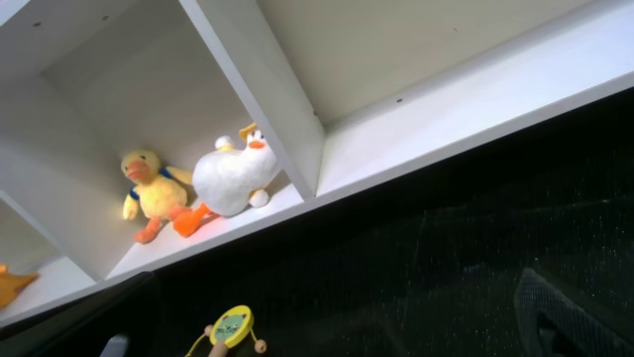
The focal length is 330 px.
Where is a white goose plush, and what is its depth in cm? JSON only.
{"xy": [234, 173], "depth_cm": 35.2}
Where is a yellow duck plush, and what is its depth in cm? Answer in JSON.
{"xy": [157, 192], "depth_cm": 47.3}
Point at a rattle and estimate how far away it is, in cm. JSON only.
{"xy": [232, 327], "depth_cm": 35.2}
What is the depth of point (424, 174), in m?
0.42
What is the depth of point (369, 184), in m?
0.31
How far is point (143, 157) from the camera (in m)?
0.47
